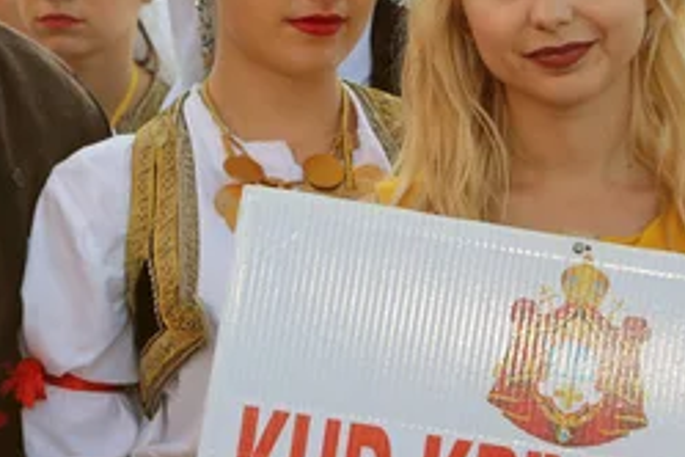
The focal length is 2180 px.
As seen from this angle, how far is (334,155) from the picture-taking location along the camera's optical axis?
3.44m

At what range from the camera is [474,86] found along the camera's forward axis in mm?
3256

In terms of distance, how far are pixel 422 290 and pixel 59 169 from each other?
95 cm

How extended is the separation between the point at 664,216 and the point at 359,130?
601mm

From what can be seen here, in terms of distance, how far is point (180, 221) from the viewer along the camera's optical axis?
323 cm

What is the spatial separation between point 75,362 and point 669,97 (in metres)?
0.96

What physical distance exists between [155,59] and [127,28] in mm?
439

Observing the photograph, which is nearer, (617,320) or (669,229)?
(617,320)

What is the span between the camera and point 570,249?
8.45 feet

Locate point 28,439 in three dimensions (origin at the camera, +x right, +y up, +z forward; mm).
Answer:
(-468, -314, 3262)

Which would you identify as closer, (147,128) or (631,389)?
(631,389)

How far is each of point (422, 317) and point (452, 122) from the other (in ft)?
2.26

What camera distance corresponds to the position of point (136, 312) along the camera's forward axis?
324 centimetres

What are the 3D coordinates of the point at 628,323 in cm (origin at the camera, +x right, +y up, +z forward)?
(33, -11, 256)

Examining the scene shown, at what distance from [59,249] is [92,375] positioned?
0.20 meters

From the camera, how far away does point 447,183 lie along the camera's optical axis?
314 centimetres

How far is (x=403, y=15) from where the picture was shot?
4.28 meters

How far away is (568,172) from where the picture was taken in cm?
319

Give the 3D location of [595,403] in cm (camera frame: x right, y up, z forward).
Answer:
(29, -20, 254)

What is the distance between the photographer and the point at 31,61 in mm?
3585

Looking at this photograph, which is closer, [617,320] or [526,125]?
[617,320]
